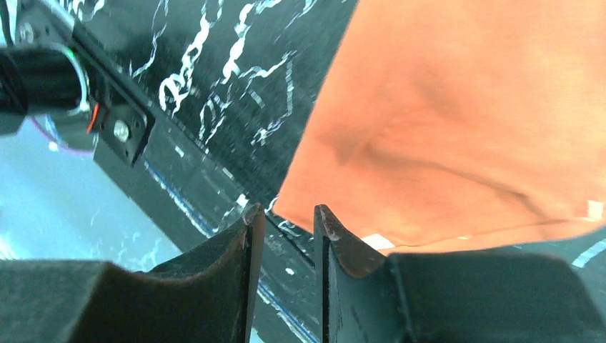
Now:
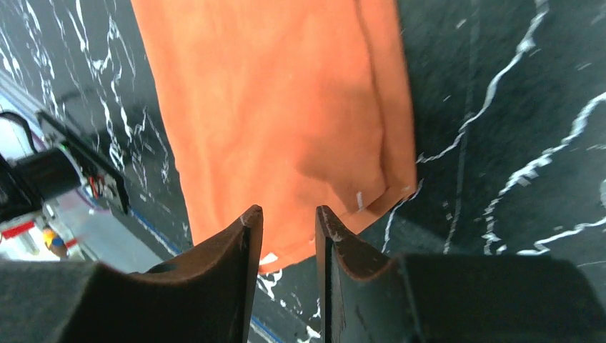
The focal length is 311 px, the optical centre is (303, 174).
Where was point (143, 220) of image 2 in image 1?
[161, 178]
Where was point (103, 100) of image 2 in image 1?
[208, 21]
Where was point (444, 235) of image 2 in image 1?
out of view
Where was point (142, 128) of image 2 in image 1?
[264, 73]
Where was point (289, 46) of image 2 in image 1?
out of view
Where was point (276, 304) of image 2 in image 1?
hidden
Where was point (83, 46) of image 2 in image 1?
out of view
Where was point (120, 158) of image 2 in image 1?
[180, 96]
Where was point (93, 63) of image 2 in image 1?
out of view
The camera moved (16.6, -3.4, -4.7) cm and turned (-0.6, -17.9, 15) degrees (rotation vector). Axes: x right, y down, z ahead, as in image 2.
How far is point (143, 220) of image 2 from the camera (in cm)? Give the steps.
In image 1: (161, 178)
Lens distortion: small
With the camera's turn undone = (161, 178) rotated by (0.6, 17.9, -15) degrees = (271, 196)
Disparity in x = 271 - 143 = 128 px
Pixels from centre = 271 - 303 = -32 px
Depth = (focal length * move right - pixels from centre * move ahead) / disparity = (311 * 16.6 - (-32) * (-4.7)) / 128 = (5162.6 - 150.4) / 128 = 5012.2 / 128 = 39.2 cm
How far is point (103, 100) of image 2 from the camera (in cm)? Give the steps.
In image 1: (208, 21)
Lens distortion: small
With the camera's turn undone = (208, 21) rotated by (0.6, 17.9, -15) degrees = (272, 42)
Disparity in x = 272 - 103 = 169 px
Pixels from centre = 272 - 303 = -31 px
Depth = (focal length * move right - pixels from centre * move ahead) / disparity = (311 * 16.6 - (-31) * (-4.7)) / 169 = (5162.6 - 145.7) / 169 = 5016.9 / 169 = 29.7 cm
